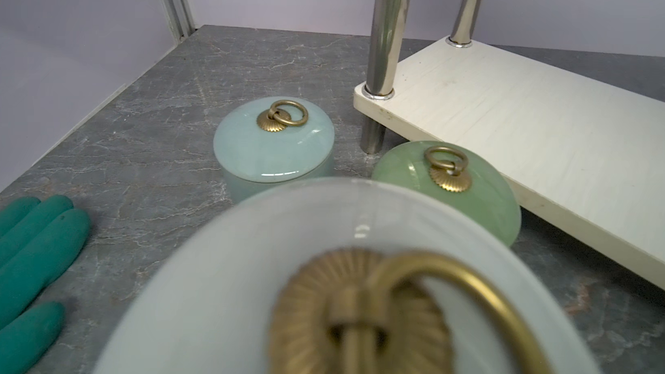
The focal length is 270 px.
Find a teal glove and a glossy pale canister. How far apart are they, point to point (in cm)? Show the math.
Teal glove: at (5, 253), depth ≈ 19.4 cm
Glossy pale canister: at (265, 159), depth ≈ 16.2 cm
Gap across the image ≈ 20.3 cm
Depth gap = 19.4 - 16.2 = 3.2 cm
Straight-line distance = √(gap across the image² + depth gap²) = √(20.3² + 3.2²) = 20.6 cm
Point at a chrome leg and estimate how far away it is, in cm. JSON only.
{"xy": [388, 12], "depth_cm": 20.5}
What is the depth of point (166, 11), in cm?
52.2
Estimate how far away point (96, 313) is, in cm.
18.6
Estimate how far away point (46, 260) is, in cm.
19.5
